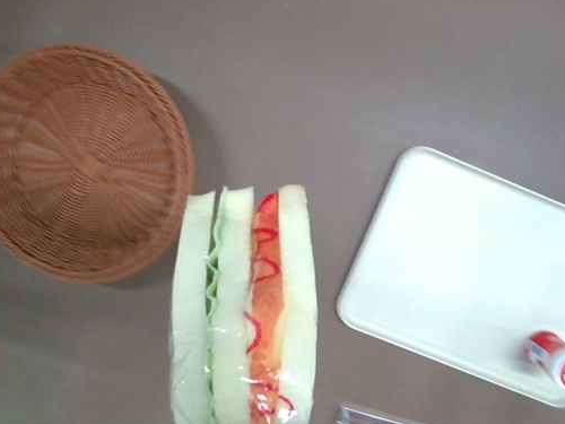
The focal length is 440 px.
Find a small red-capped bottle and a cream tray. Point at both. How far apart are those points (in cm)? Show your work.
Small red-capped bottle: at (561, 360), depth ≈ 55.1 cm
Cream tray: at (467, 259), depth ≈ 60.0 cm
Gap across the image ≈ 16.2 cm
Depth gap = 60.0 - 55.1 = 4.9 cm
Distance = √(gap across the image² + depth gap²) = √(16.2² + 4.9²) = 16.9 cm
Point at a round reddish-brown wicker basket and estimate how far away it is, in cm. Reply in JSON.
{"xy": [77, 161], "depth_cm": 57.8}
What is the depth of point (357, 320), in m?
0.620
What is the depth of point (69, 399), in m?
0.659
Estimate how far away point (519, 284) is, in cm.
60.3
